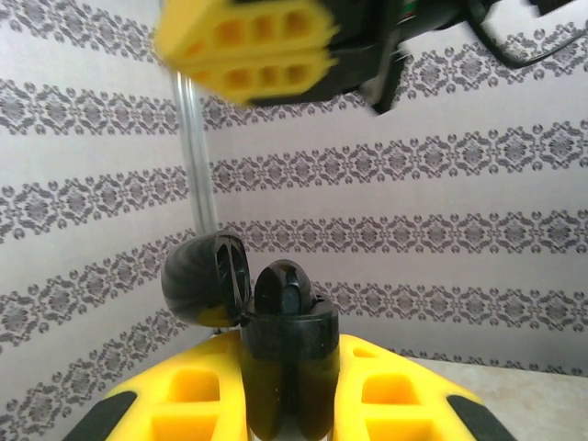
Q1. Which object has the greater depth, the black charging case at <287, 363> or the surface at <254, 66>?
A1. The surface at <254, 66>.

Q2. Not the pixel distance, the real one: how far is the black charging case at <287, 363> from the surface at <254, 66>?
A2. Approx. 109 millimetres.

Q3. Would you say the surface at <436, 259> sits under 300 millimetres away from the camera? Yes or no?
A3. No.

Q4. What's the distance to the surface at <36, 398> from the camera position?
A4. Approx. 483 millimetres.

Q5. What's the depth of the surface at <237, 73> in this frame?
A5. Approx. 141 millimetres.

